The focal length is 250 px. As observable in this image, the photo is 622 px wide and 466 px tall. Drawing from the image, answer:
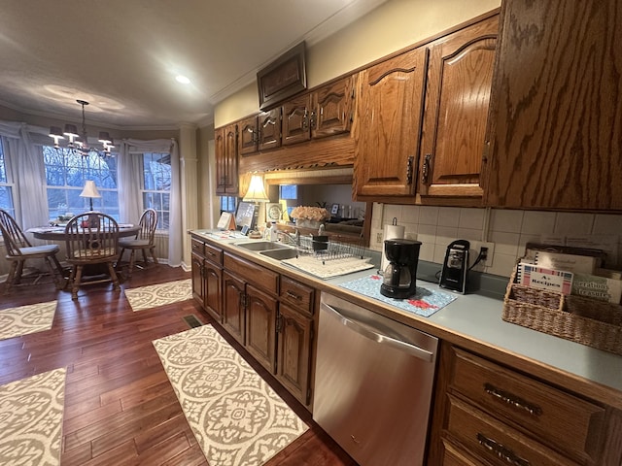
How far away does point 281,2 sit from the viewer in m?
1.49

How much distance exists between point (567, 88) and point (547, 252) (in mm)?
604

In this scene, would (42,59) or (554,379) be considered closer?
(554,379)

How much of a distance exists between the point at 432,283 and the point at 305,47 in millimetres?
1786

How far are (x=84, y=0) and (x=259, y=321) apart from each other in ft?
7.55

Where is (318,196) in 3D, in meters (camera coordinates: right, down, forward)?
(0.06, -0.31, 2.13)

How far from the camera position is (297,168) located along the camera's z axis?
1.93 metres

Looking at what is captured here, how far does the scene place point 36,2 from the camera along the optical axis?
1.57 m

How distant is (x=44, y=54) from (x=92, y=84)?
24.6 inches

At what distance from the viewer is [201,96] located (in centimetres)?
300

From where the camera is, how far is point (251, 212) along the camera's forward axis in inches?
115

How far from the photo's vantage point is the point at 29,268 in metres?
3.83

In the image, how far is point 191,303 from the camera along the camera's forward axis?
3.10m

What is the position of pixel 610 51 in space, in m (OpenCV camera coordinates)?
(0.73, -0.44, 0.62)

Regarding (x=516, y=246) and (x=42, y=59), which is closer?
(x=516, y=246)

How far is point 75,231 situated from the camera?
3.44 m

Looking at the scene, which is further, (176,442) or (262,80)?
(262,80)

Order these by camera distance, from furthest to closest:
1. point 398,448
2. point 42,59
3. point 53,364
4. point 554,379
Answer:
1. point 42,59
2. point 53,364
3. point 398,448
4. point 554,379

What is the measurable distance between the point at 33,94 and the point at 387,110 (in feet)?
14.6

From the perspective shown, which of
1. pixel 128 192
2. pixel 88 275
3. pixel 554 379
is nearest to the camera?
pixel 554 379

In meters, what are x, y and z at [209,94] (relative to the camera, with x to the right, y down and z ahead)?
(-1.16, -1.58, 2.90)

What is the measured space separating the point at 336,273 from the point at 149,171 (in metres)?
4.73

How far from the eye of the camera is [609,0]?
61cm
